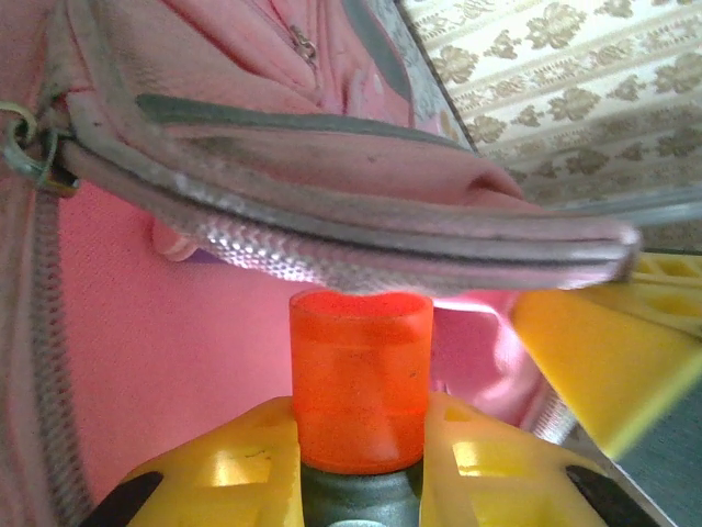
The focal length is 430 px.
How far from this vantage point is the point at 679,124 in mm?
648

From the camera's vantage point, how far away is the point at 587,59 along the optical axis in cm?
57.4

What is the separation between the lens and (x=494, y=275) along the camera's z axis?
0.234ft

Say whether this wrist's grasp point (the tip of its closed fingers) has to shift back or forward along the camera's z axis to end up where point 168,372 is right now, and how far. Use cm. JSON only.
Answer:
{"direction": "forward", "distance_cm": 3.9}

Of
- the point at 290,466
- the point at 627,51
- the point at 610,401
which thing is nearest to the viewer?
the point at 290,466

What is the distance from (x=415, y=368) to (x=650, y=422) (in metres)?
0.054

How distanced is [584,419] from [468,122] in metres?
0.677

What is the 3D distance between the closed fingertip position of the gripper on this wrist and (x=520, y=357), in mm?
56

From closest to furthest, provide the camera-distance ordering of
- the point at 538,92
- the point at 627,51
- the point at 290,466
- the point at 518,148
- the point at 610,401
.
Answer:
1. the point at 290,466
2. the point at 610,401
3. the point at 627,51
4. the point at 538,92
5. the point at 518,148

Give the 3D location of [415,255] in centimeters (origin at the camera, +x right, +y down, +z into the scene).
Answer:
(1.0, -0.1, 7.0)

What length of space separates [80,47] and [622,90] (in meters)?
0.721

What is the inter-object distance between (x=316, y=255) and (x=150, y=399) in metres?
0.089

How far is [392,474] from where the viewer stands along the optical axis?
7.3cm

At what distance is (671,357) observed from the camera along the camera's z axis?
0.272 ft

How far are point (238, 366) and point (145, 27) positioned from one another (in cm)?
11.2

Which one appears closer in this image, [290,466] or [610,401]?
[290,466]

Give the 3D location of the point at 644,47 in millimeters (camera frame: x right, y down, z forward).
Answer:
(376, -281, 549)

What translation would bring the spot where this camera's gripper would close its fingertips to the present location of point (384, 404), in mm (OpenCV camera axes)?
(3, -10, -21)

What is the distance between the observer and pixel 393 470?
7.3 centimetres

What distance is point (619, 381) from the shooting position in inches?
3.53

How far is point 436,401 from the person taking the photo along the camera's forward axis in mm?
86

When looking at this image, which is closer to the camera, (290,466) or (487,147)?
(290,466)

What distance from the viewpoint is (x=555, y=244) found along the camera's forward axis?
7.2cm

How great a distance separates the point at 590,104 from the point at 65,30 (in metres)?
0.725

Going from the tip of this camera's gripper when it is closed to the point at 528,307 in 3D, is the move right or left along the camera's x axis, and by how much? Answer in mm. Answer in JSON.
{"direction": "right", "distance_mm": 41}

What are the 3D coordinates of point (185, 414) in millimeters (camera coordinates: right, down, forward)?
(-54, 48, 135)

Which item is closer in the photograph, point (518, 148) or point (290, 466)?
point (290, 466)
